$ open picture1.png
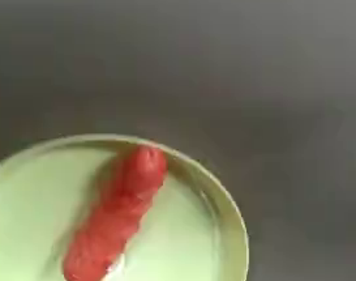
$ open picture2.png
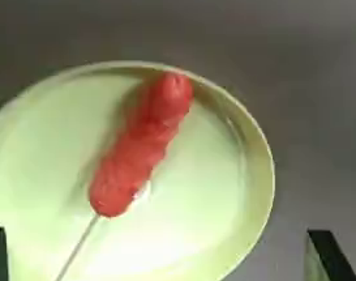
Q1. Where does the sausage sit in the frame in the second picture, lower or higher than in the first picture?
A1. higher

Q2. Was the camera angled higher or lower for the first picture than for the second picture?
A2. higher

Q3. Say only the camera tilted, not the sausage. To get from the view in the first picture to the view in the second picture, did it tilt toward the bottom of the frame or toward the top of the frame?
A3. toward the bottom of the frame

